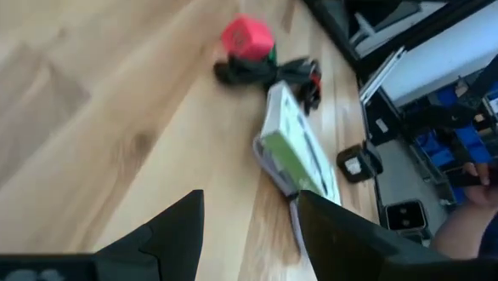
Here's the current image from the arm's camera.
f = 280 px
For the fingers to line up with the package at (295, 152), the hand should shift 1.5 in to the right.
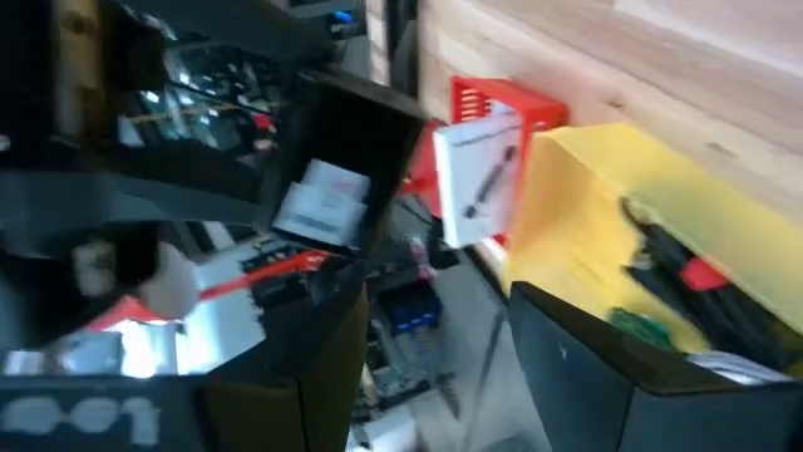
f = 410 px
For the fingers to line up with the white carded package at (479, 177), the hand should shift 2.3 in to the right.
